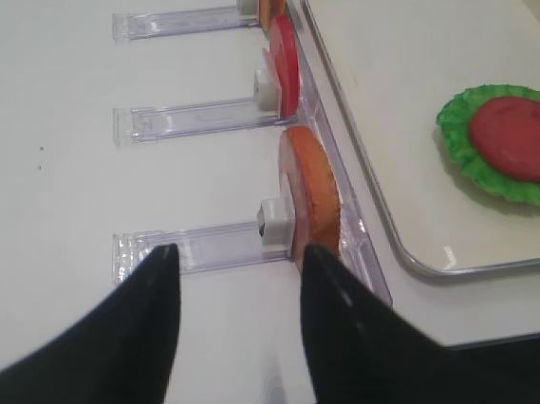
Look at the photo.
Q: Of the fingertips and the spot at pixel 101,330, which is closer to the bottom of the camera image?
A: The spot at pixel 101,330
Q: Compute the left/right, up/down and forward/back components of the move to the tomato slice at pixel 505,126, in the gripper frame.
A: 8.2 in right, 1.6 in down, 9.5 in forward
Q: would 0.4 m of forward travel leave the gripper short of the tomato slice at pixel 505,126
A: No
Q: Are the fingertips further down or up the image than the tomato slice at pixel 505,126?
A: Down
